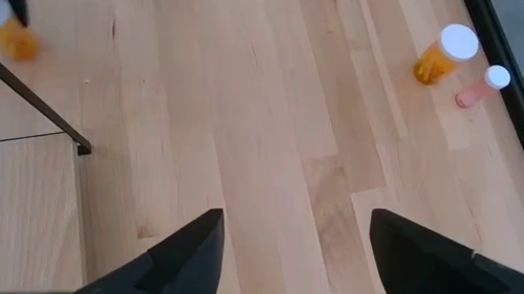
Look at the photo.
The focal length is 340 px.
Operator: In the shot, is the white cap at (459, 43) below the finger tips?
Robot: No.
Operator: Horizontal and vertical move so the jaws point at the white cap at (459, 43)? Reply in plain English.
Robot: Translate 8.2 in to the right and 2.3 in up.
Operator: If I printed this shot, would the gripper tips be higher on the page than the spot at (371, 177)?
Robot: No.
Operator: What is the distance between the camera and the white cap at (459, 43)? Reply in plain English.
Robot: Depth: 14.9 in.
